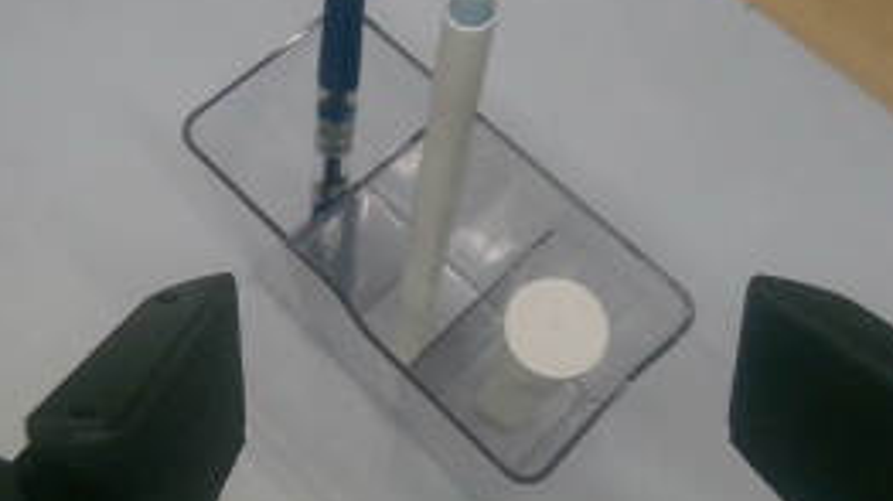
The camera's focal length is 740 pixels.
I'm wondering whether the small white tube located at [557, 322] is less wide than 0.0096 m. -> No
